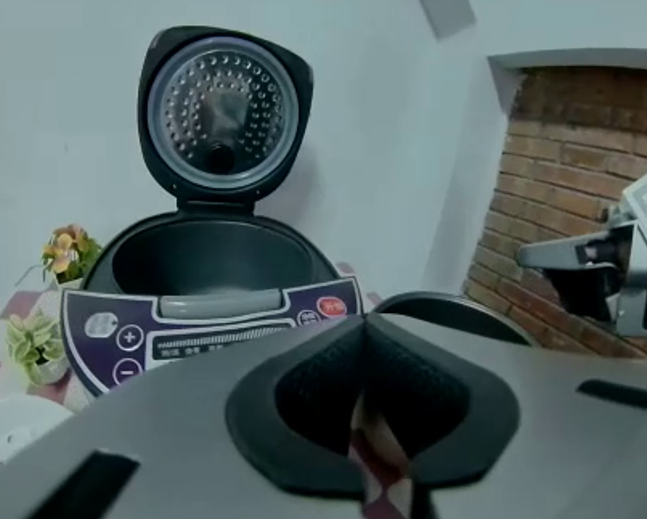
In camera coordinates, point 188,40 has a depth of 9.1 in.
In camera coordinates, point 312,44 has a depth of 15.7 in.
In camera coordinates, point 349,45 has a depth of 16.6 in.
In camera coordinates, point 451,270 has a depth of 27.0 in.
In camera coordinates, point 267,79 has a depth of 12.1 in.
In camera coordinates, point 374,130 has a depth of 21.7 in.
